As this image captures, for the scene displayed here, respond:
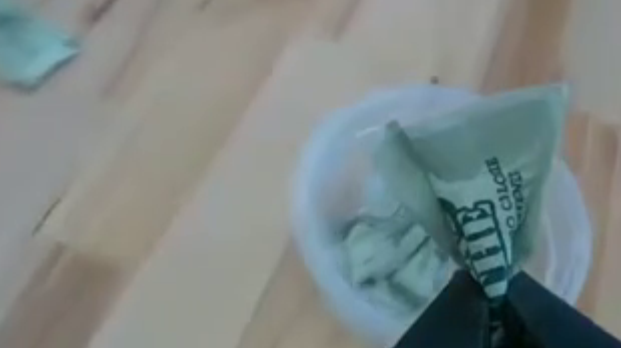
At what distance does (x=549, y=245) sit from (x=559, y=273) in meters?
0.02

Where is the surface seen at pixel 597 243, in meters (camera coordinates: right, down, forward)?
(0.133, 0.032, 0.283)

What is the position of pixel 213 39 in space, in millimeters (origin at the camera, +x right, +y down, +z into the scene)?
(-43, -63, 319)

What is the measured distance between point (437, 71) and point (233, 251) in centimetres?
14.5

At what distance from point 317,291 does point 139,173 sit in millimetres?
85

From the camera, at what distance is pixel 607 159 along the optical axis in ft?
1.03

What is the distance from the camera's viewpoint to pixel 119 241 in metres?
0.26

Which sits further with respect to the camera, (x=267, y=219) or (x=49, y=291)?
(x=267, y=219)

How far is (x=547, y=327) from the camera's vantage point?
77 millimetres

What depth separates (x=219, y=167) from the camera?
0.28 meters

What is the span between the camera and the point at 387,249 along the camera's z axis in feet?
0.79

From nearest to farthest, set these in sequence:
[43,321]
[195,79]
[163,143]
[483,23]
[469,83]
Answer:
[43,321] → [163,143] → [195,79] → [469,83] → [483,23]

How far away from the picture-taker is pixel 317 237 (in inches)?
8.15

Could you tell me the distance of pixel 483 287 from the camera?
0.09 meters

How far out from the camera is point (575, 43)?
361 millimetres

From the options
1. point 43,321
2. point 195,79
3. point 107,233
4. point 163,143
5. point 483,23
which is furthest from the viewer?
point 483,23

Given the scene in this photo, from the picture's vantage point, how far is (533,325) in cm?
7.8

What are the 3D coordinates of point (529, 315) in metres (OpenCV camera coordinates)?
(0.029, 0.019, 0.081)

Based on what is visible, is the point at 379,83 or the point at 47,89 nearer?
the point at 47,89

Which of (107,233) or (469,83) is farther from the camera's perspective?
(469,83)

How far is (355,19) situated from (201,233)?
0.15 metres

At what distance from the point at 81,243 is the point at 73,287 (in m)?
0.02

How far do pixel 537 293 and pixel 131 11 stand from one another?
0.27 meters
